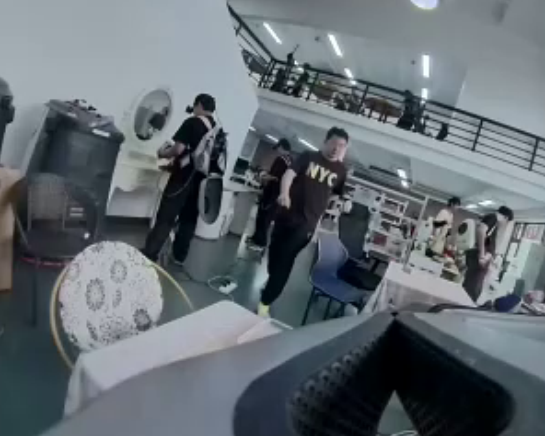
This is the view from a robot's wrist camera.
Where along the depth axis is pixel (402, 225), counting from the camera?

4.68m

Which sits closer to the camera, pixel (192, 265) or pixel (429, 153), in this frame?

pixel (192, 265)

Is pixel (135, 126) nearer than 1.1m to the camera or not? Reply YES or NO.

NO

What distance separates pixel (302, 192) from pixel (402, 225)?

3.15m

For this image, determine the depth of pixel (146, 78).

2.65m

